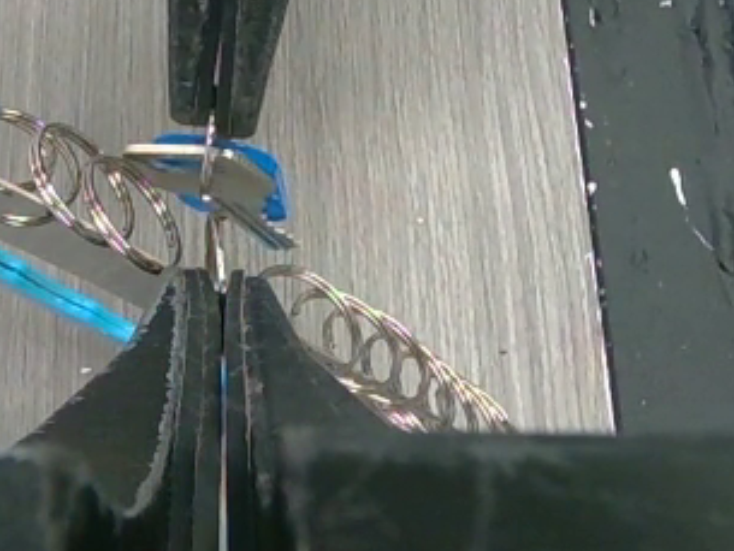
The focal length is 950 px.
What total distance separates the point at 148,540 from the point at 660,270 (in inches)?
11.97

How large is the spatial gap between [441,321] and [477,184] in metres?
0.050

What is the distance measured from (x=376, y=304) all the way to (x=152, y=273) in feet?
0.592

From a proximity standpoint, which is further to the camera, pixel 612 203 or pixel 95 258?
pixel 612 203

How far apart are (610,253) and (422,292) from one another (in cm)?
6.4

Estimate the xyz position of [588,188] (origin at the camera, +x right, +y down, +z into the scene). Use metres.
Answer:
(0.075, -0.030, 0.336)

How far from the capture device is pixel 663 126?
0.342 metres

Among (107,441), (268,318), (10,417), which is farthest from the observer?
(10,417)

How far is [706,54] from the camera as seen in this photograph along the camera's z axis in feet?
1.152

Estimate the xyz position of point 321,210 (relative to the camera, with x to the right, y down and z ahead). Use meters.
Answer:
(-0.016, -0.023, 0.327)

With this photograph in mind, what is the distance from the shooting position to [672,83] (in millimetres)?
347

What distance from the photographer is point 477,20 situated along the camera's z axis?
1.140ft

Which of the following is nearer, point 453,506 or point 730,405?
point 453,506

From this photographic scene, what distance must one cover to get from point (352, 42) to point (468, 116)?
0.164 feet

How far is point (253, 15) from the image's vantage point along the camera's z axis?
0.126m

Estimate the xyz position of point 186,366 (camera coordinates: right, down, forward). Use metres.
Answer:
(-0.019, 0.010, 0.101)

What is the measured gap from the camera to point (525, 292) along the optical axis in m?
0.326

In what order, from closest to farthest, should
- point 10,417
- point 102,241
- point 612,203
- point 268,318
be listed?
point 268,318 < point 102,241 < point 10,417 < point 612,203

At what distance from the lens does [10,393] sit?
0.305 meters

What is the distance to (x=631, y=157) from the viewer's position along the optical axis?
339 millimetres

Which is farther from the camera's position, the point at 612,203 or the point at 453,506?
the point at 612,203

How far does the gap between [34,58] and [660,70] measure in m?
0.227

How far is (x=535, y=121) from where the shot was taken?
1.115 feet
